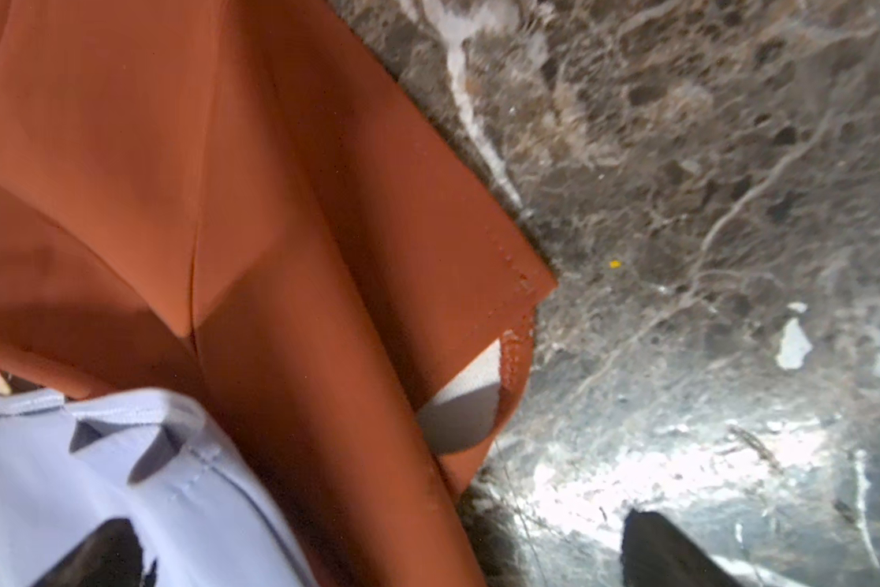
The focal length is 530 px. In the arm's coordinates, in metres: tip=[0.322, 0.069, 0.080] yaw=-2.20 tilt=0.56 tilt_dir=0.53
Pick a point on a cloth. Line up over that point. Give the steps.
Cloth: pixel (188, 210)
Going straight down, the gripper lands at: (501, 377)
Offset right in the picture ≈ -0.085 m
Offset up in the picture ≈ 0.042 m
Picture right, in the arm's axes = (cos(yaw), sin(yaw)) = (cos(-2.20), sin(-2.20)) = (-0.589, -0.808)
Picture up, in the arm's axes = (-sin(yaw), cos(yaw)) = (0.808, -0.589)
Move = offset right × picture right + offset up × picture up = -0.085 × (-0.589, -0.808) + 0.042 × (0.808, -0.589) = (0.084, 0.044) m
Target = tip + move = (0.322, 0.069) + (0.084, 0.044) = (0.406, 0.113) m
Distance to move = √(0.084² + 0.044²) = 0.095 m
Lined up before the move (within 0.02 m)? 0.095 ≥ 0.02, so no
